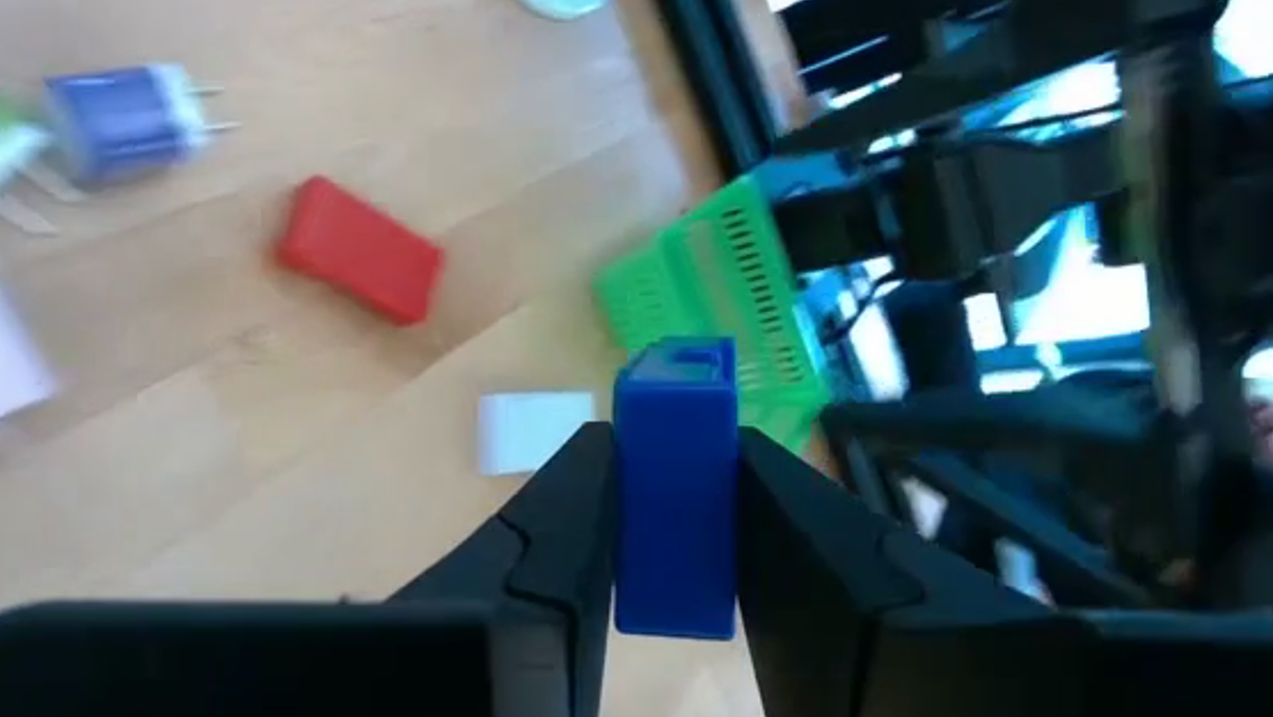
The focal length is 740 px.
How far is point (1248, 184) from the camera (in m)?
0.153
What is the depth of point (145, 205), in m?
0.242
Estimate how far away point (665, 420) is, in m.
0.093
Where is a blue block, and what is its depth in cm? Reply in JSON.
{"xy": [674, 415], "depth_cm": 9.3}
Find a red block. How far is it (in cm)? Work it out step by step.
Position in the image: (349, 248)
Edges: (290, 213), (431, 286)
Apparent size = sqrt((431 - 290)^2 + (286 - 213)^2) = 159 px
True size: about 6.0 cm
Depth = focal length * true size / apparent size = 740 * 6.0 / 159 = 27.9 cm
